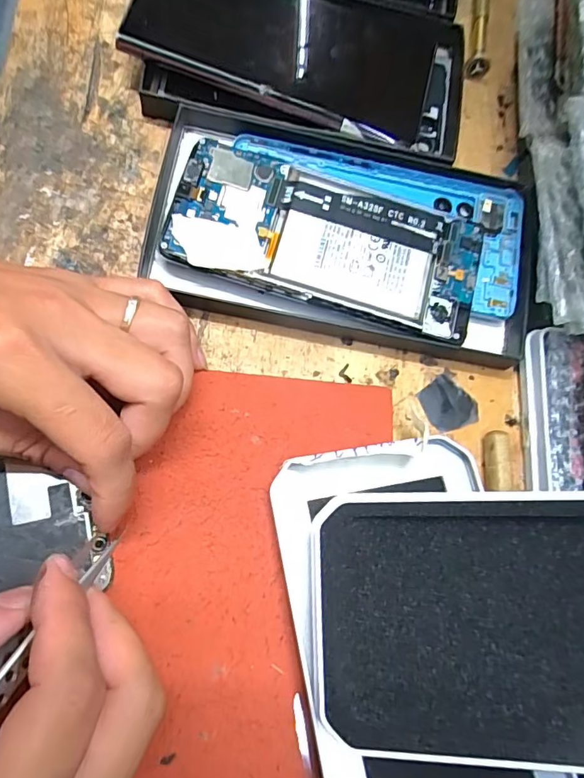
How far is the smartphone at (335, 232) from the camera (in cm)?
24.2
